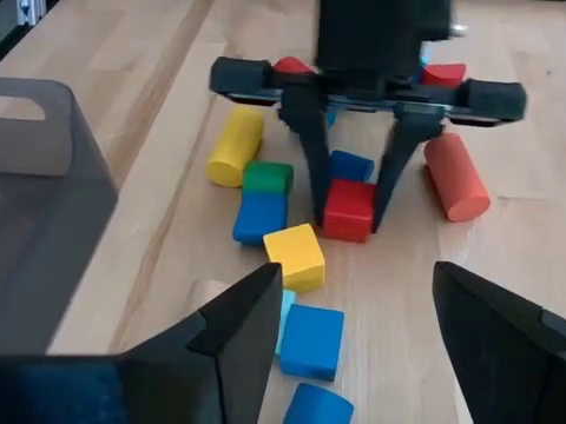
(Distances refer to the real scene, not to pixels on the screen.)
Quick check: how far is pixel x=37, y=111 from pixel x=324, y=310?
0.318 metres
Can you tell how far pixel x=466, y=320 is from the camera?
0.081 metres
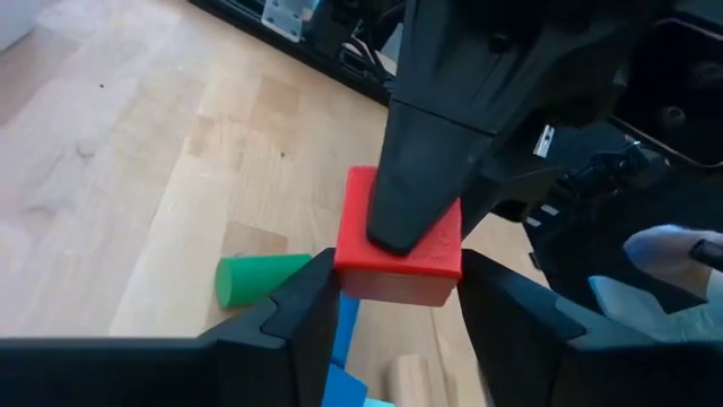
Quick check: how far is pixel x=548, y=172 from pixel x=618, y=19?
0.063 metres
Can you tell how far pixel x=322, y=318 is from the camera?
0.083 metres
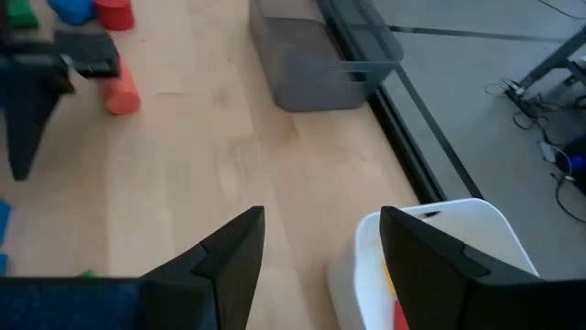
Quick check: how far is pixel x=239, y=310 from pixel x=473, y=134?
2.072 metres
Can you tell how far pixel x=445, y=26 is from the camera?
2.428 metres
